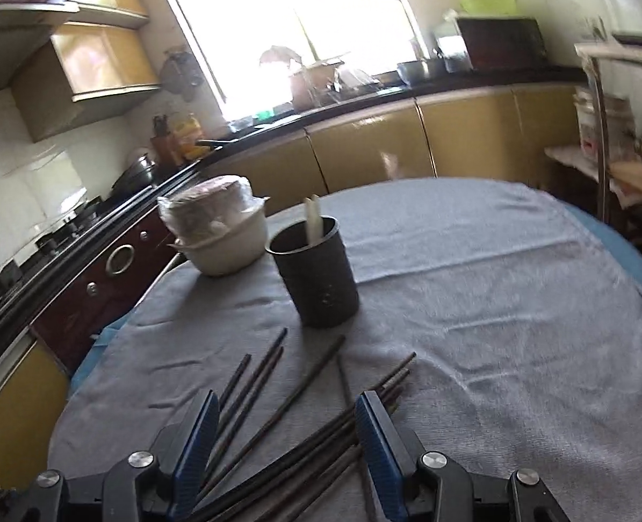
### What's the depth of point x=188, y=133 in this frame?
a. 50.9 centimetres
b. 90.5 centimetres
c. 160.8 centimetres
c

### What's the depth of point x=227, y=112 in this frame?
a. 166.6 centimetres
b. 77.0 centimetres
a

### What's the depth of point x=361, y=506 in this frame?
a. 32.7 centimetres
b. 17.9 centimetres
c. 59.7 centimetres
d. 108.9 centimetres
b

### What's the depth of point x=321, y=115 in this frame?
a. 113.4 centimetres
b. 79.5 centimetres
a

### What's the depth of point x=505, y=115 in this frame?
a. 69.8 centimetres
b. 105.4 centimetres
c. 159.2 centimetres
b

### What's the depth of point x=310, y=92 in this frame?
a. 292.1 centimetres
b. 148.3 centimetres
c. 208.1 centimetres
b

